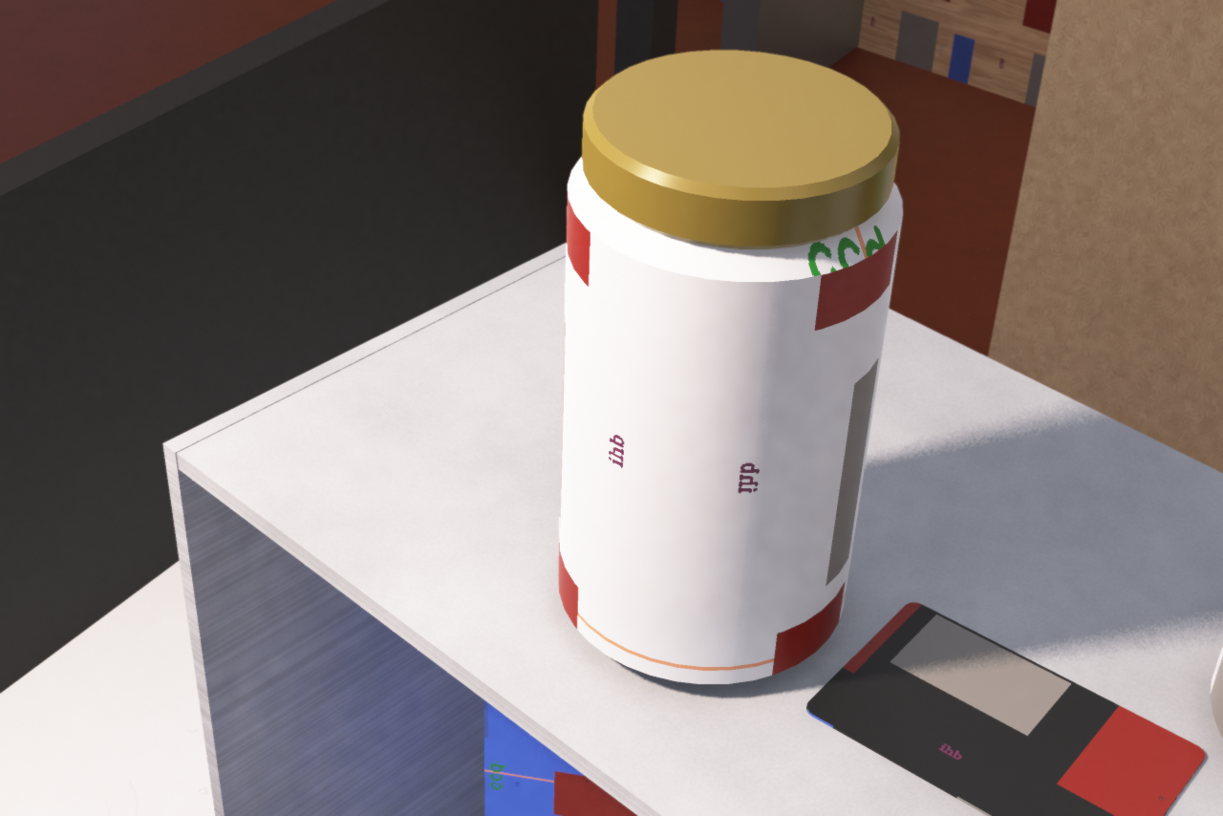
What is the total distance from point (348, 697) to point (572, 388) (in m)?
0.259

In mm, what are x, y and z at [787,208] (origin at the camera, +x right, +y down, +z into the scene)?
(37, -42, 376)

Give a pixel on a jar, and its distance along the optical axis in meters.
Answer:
(721, 358), 0.394 meters

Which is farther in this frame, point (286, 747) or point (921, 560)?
point (286, 747)

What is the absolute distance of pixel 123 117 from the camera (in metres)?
0.764

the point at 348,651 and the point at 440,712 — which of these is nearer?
the point at 348,651

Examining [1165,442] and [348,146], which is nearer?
[348,146]

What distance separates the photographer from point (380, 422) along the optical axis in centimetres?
54.6

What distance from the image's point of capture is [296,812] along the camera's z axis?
0.654m

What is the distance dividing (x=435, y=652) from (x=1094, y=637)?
0.176m

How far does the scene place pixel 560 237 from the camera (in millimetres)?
1097

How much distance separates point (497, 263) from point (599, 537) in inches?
24.37

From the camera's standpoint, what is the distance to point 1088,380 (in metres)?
1.771

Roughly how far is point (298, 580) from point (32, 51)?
9.911 feet

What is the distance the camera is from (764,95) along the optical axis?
40.9cm

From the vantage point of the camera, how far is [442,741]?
70.6cm

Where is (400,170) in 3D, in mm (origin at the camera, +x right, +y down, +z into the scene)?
(-109, -123, 930)

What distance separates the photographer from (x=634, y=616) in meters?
0.445
